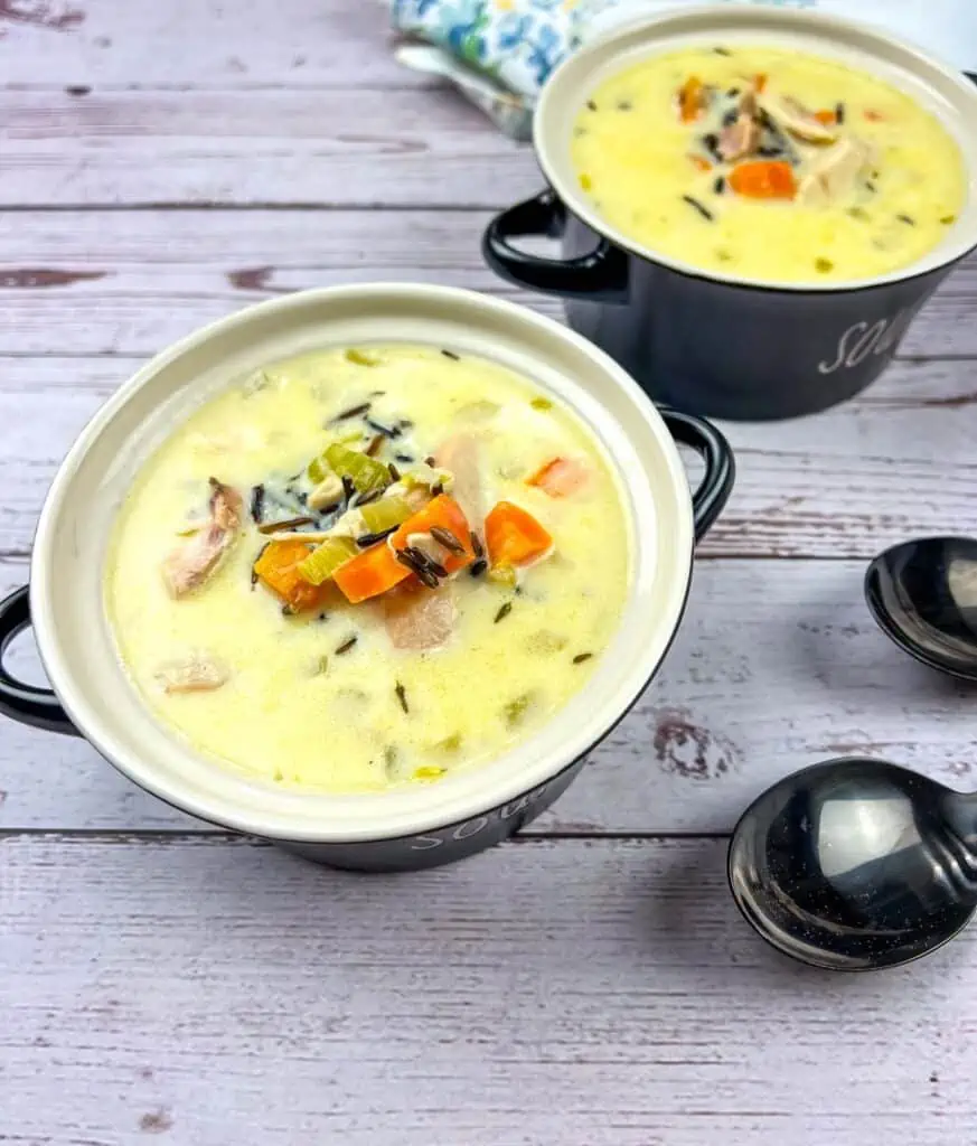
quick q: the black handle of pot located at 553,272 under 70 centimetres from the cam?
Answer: yes
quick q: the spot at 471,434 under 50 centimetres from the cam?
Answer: yes
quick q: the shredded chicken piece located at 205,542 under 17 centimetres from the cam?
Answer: no
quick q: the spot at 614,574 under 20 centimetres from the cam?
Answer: no
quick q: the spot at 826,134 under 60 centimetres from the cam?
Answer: yes
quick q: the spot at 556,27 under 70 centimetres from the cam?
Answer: yes
